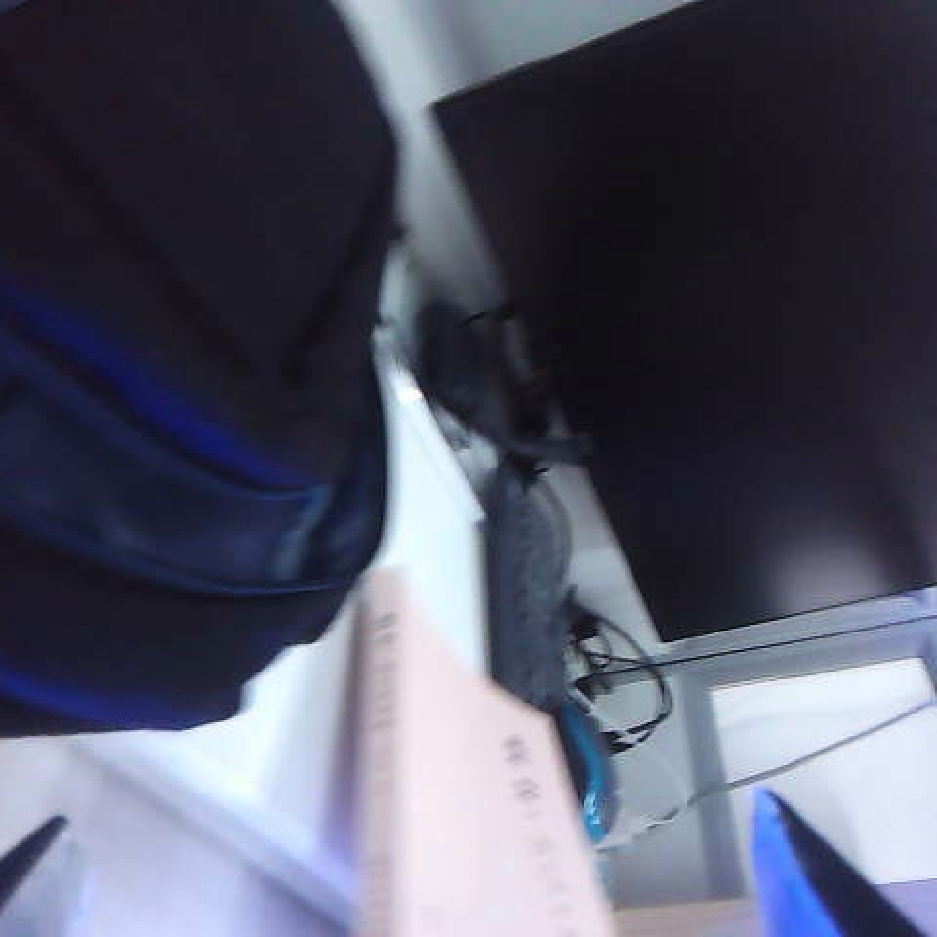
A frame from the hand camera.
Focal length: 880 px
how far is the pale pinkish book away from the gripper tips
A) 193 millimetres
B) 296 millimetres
B

